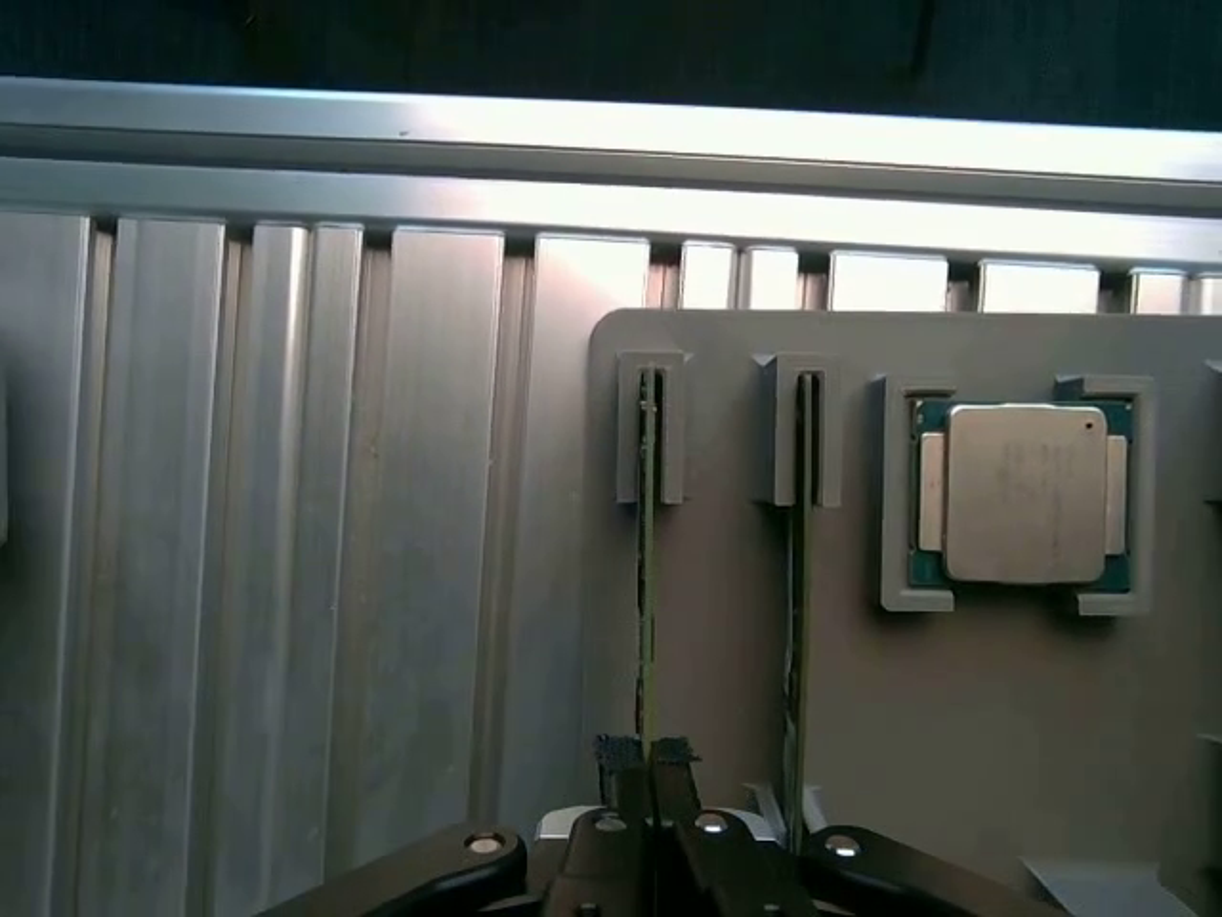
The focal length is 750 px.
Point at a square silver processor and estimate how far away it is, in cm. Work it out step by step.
Location: (1024, 463)
Opposite edges: (1025, 405), (1025, 583)
Apparent size = 583 - 405 = 178 px
Real size ≈ 4.3 cm
Depth = focal length · real size / apparent size = 750 · 4.3 / 178 = 18.1 cm
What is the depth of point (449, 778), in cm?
20.6
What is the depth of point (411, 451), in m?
0.207
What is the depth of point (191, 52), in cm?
106.8
